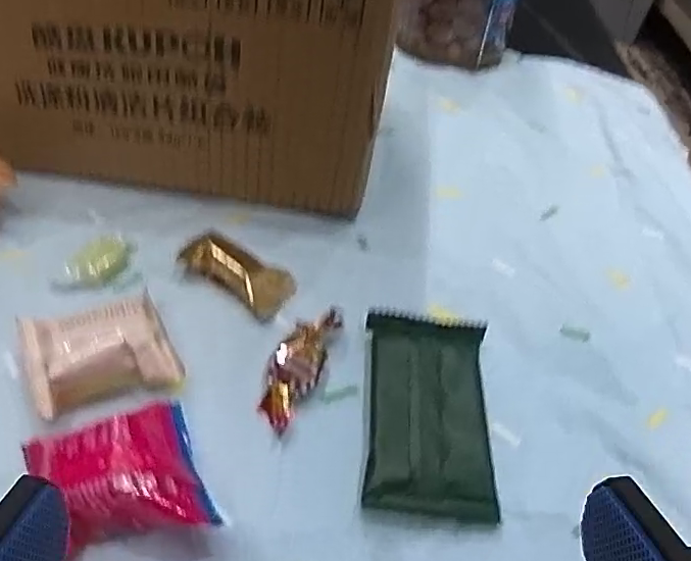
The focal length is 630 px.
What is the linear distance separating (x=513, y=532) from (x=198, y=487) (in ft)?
0.38

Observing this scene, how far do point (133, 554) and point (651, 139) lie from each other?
1.418 feet

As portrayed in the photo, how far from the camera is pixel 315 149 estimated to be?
0.948 feet

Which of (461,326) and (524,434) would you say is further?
(461,326)

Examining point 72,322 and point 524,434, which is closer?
point 72,322

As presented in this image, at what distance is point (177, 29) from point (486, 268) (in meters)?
0.19

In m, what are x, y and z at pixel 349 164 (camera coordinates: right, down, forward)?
(0.002, -0.055, 0.294)

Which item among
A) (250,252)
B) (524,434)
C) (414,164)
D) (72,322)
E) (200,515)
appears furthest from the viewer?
(414,164)

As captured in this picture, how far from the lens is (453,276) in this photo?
305 millimetres

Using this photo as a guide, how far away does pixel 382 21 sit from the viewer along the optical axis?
24.0cm

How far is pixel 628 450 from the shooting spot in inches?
9.71

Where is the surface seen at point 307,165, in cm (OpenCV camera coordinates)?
(-1.8, -5.5, 29.6)

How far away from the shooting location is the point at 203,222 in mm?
309

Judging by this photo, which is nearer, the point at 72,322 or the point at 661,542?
the point at 661,542

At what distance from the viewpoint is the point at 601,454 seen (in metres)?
0.24

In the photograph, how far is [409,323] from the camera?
0.874 feet

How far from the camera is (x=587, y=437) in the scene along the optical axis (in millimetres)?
249

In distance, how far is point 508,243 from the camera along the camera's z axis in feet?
1.07

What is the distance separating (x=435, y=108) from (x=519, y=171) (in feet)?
0.25

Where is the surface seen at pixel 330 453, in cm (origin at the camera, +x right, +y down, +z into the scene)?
(-0.6, 6.6, 23.3)

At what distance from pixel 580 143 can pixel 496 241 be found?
5.51 inches

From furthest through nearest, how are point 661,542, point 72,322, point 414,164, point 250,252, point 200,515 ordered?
1. point 414,164
2. point 250,252
3. point 72,322
4. point 200,515
5. point 661,542

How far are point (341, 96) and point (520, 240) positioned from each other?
0.13m
